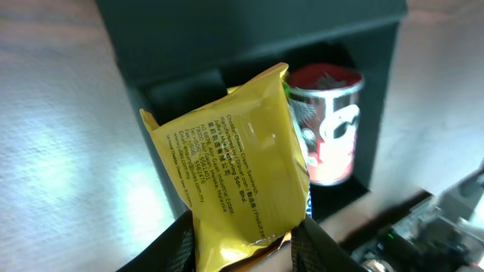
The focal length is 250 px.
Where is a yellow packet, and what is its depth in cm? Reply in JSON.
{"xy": [238, 170], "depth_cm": 8.2}
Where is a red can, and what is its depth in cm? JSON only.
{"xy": [326, 124], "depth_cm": 21.9}
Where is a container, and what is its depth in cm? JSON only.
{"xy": [249, 34], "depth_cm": 13.5}
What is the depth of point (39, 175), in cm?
17.4
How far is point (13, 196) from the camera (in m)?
0.172
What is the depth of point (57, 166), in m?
0.178
